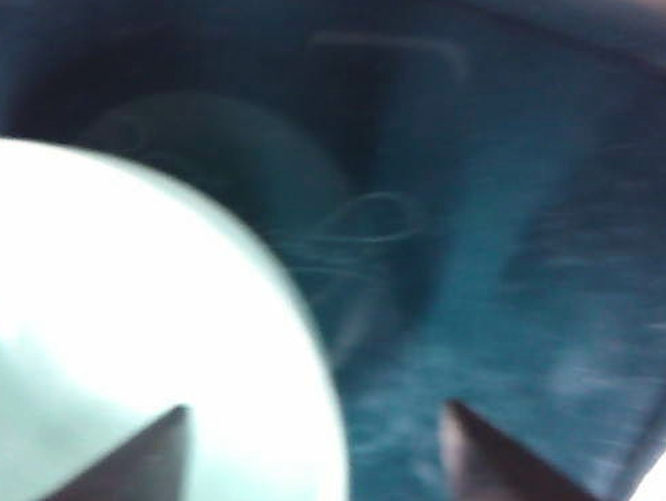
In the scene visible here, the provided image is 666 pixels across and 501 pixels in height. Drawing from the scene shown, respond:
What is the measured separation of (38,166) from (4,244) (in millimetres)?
42

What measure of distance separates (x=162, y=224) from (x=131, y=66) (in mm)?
39

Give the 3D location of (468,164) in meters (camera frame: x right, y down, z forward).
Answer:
(0.033, -0.021, 0.148)

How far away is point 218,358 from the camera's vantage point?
0.541ft

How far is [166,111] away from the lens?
15.1 cm

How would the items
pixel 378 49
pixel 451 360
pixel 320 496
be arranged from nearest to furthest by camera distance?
1. pixel 320 496
2. pixel 378 49
3. pixel 451 360

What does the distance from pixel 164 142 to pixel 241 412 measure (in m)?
0.07

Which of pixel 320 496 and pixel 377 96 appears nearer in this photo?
pixel 320 496

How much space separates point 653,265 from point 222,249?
0.11 meters

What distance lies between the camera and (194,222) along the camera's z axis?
0.353ft

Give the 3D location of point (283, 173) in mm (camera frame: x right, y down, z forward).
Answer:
(-13, -19, 153)

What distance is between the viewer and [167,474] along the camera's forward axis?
0.10m

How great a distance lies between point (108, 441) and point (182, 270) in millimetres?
58

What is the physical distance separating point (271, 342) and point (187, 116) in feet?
0.20

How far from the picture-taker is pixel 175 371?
16.8 cm

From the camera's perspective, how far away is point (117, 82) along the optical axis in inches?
5.91

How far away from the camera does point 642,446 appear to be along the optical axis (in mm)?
165

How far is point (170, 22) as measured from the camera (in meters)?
0.14

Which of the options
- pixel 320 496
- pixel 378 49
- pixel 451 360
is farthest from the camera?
pixel 451 360

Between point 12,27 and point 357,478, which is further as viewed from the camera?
point 357,478

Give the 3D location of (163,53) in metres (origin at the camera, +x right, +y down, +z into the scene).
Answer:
(-0.041, -0.047, 0.147)

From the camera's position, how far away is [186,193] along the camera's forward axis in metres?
0.15
